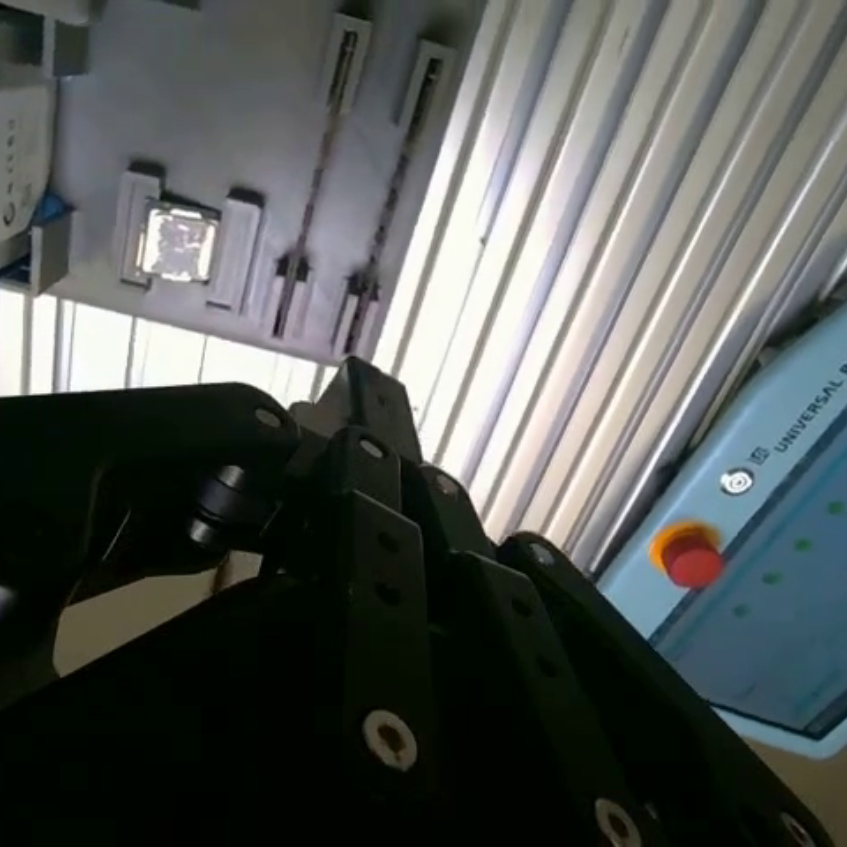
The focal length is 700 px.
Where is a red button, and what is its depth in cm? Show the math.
Location: (692, 563)
Edge pixels: (680, 537), (705, 586)
Apparent size = sqrt((705 - 680)**2 + (586 - 537)**2) = 55 px
Actual size ~ 3.1 cm
Distance = focal length * actual size / apparent size = 700 * 3.1 / 55 = 39.5 cm
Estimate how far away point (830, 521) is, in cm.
39.2
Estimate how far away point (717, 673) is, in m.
0.450
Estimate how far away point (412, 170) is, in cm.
32.3
